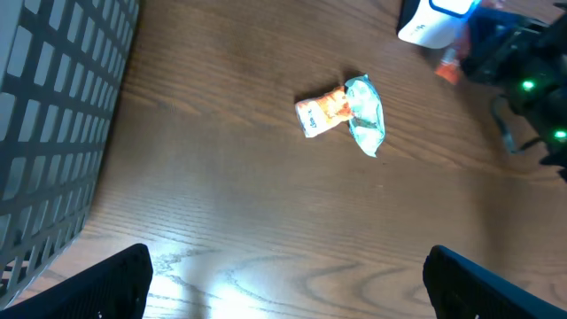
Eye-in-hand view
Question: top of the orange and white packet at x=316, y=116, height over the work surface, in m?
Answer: 0.040 metres

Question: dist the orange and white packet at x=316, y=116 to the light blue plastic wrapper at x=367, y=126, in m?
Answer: 0.077 metres

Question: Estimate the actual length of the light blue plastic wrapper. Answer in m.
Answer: 0.117 metres

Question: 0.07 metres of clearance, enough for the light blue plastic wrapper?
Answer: yep

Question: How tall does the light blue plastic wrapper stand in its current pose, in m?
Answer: 0.050 metres

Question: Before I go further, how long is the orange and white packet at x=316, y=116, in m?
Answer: 0.070 metres

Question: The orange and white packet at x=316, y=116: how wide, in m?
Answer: 0.045 metres

